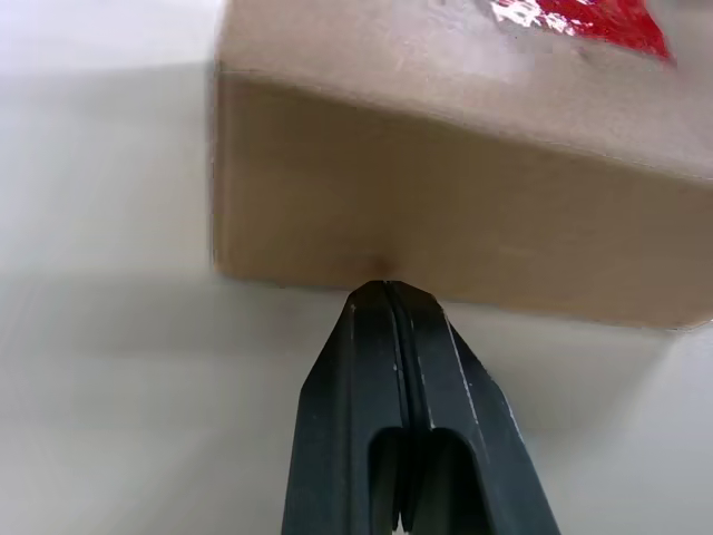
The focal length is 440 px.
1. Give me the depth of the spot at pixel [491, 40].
about 8.3 cm
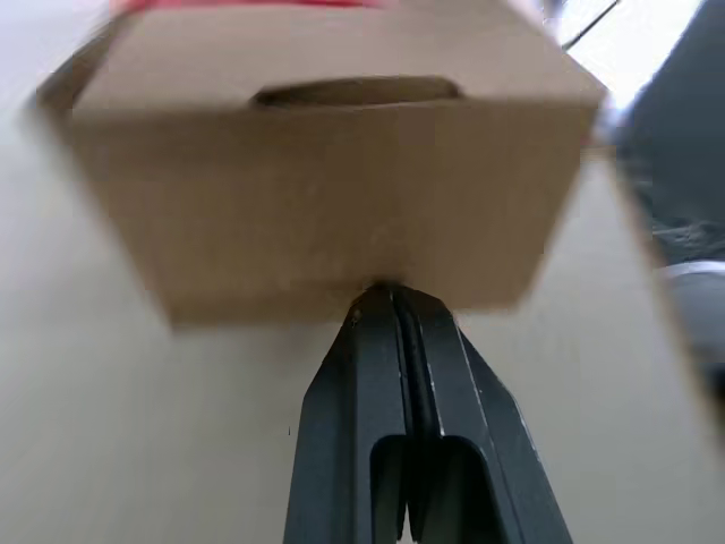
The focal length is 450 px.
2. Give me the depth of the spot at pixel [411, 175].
about 7.7 cm
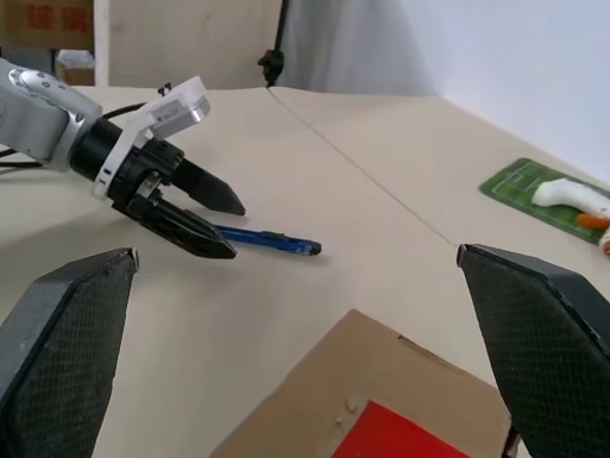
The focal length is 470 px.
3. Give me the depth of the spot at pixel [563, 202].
about 58.9 cm
